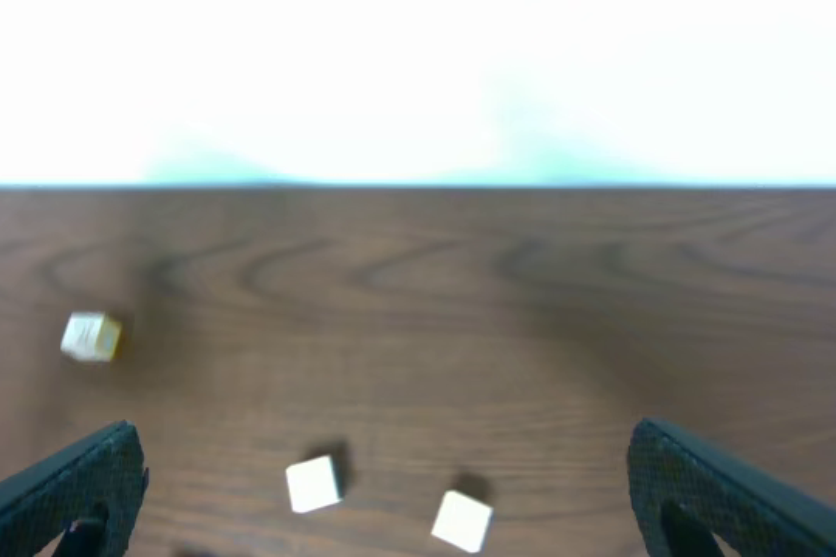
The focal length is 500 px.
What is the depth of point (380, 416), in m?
0.404
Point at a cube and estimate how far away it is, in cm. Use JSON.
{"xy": [92, 334], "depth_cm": 41.9}
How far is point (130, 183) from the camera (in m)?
0.538
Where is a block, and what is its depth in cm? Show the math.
Location: (460, 528)
Opposite edges: (439, 511), (485, 531)
Size in the image = sqrt((485 - 439)**2 + (531 - 511)**2) = 50 px
Physical size ~ 3.3 cm
Depth = focal length * physical size / size in the image = 500 * 3.3 / 50 = 33.0 cm
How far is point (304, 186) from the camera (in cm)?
52.0
